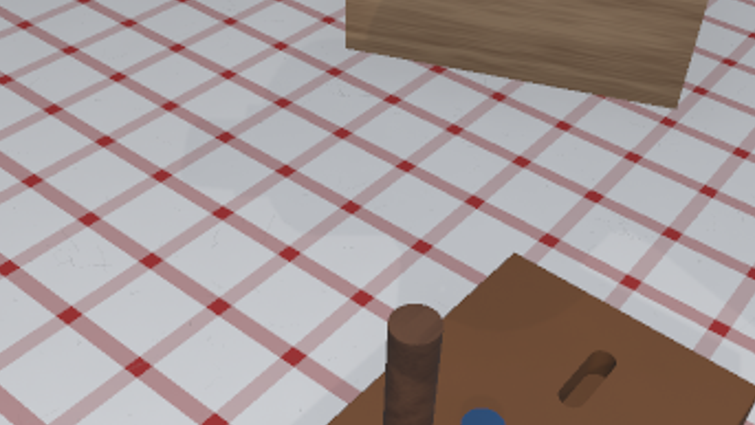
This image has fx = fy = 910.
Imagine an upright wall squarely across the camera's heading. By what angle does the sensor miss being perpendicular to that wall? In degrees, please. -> 49 deg
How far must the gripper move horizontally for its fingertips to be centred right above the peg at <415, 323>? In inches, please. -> 3 inches
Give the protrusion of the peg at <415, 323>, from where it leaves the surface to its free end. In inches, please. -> 2 inches
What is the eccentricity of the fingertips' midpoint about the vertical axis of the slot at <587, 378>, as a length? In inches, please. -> 5 inches
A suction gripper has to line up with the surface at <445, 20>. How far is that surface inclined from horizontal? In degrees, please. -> 90 deg
